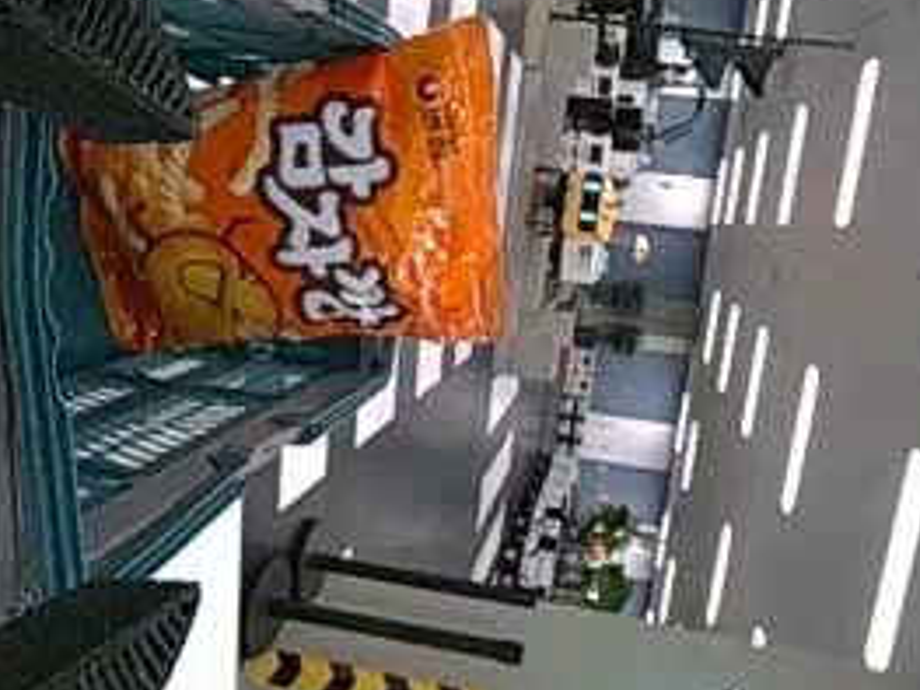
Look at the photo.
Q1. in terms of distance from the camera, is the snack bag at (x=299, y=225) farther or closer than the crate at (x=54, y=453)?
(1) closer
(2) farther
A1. (2)

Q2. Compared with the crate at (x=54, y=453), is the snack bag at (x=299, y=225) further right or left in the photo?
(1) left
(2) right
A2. (2)

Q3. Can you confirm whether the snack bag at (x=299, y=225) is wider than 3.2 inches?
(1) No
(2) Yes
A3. (2)

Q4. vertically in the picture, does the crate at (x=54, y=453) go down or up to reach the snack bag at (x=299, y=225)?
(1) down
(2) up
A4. (2)

